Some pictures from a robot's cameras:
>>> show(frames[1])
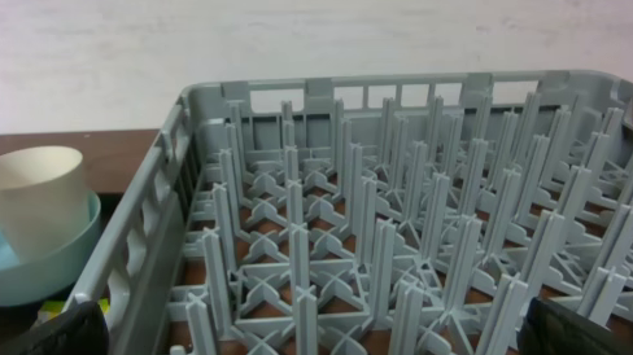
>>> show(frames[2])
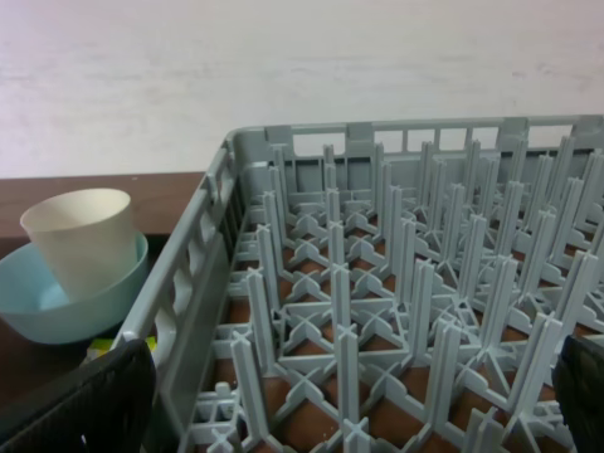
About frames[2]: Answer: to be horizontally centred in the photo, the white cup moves right.
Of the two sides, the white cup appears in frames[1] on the left.
